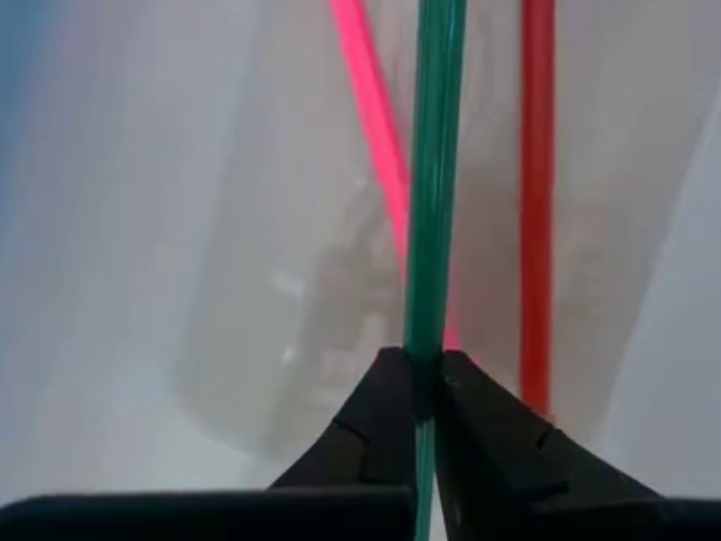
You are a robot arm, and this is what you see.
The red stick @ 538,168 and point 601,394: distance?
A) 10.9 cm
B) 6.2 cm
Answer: B
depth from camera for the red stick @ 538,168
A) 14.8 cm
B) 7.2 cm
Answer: A
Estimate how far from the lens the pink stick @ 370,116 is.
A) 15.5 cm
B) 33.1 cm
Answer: A
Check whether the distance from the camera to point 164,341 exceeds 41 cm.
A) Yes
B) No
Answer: B
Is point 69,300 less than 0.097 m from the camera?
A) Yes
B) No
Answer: B
